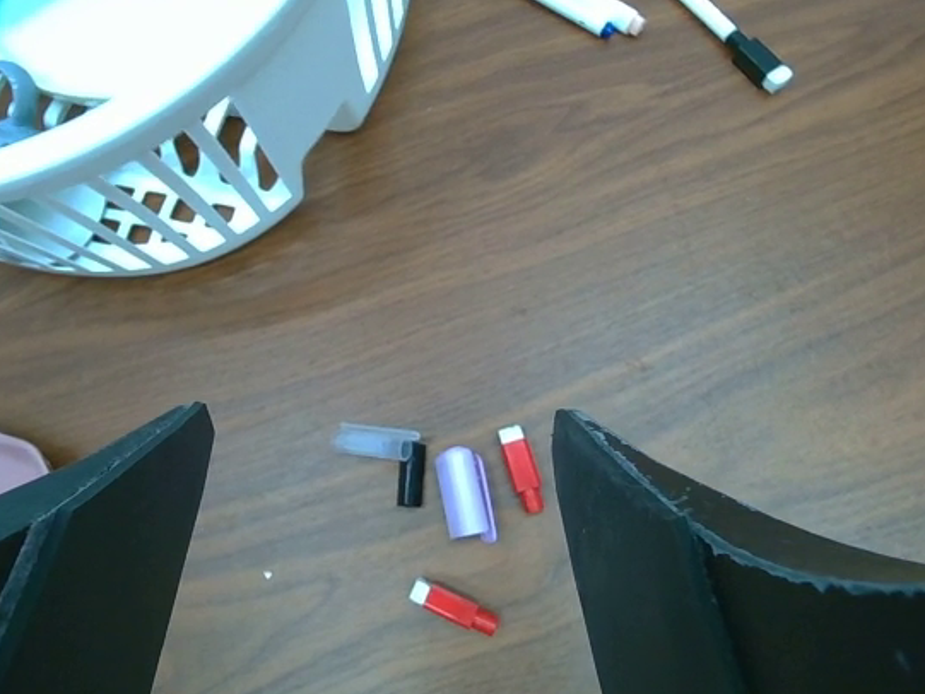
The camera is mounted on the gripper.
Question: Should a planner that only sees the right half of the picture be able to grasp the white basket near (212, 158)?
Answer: No.

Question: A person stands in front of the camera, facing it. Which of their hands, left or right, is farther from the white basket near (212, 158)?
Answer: Left.

